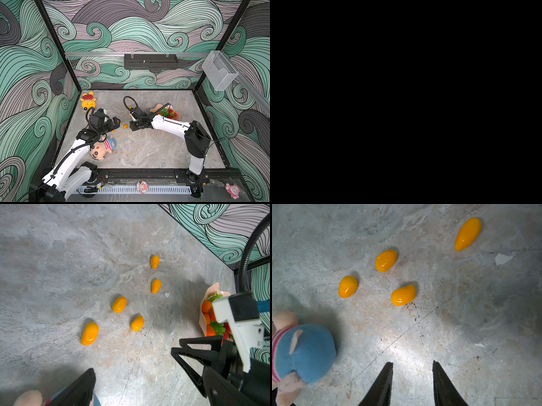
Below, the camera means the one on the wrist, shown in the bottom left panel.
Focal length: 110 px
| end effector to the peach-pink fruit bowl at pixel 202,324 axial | 0.234 meters |
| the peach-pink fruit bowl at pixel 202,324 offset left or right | 0.166 meters to the right |
